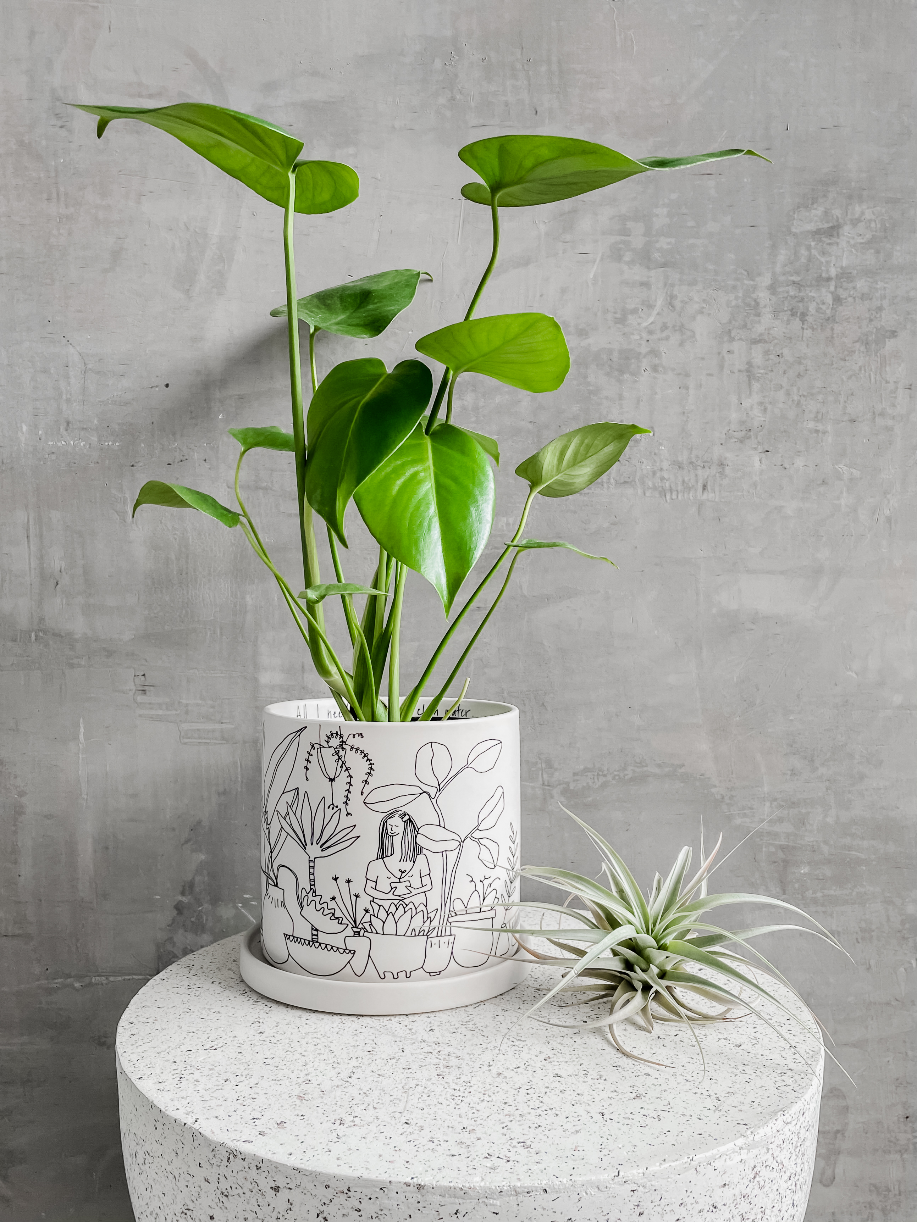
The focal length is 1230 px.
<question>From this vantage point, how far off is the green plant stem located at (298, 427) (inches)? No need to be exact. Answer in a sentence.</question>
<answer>The range from the camera to the green plant stem located at (298, 427) is 26 inches.</answer>
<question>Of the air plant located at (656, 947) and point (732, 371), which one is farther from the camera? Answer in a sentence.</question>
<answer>For point (732, 371) versus the air plant located at (656, 947), the deeper object is point (732, 371).</answer>
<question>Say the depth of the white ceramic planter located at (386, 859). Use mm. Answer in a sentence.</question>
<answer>The distance between the lens and the white ceramic planter located at (386, 859) is 641 millimetres.</answer>
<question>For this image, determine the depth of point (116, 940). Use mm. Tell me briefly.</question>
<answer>The z-distance from the camera to point (116, 940) is 827 millimetres.</answer>
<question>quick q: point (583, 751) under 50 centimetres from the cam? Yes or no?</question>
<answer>no</answer>
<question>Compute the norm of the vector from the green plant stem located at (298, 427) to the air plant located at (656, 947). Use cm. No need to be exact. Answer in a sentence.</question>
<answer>In the real scene, the green plant stem located at (298, 427) and the air plant located at (656, 947) are separated by 34 centimetres, point to point.</answer>
